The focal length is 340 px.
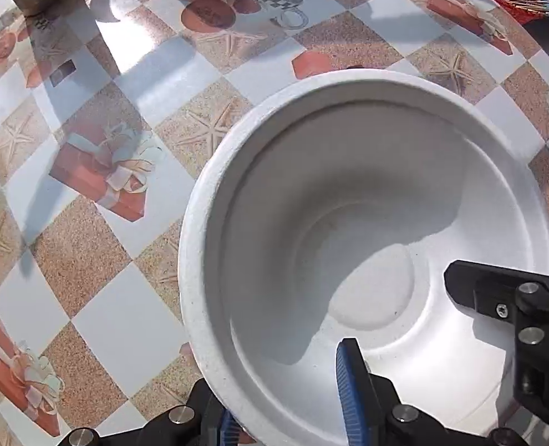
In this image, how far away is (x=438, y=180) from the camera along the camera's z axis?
0.476 ft

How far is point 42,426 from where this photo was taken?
18.9 centimetres

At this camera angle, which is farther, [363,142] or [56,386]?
[56,386]

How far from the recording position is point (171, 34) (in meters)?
0.256

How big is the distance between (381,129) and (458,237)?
0.212ft

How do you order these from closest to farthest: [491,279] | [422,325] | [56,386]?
[491,279]
[422,325]
[56,386]

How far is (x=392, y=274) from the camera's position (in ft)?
0.497

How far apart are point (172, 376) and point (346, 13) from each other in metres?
0.325

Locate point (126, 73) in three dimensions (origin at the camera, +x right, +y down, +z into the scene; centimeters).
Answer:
(-12.3, -12.7, 24.7)

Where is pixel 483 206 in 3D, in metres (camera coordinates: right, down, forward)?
(0.097, -0.010, 0.139)

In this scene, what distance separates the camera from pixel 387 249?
0.154 m

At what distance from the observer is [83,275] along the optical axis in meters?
0.214

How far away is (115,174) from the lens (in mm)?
229

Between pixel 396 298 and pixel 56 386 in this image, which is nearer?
pixel 396 298

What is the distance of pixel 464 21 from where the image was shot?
0.264 m

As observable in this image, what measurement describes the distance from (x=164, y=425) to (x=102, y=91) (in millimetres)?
264

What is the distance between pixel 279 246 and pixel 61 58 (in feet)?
0.954

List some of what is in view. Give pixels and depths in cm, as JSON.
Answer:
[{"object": "large white plate", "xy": [357, 229], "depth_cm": 15.6}]
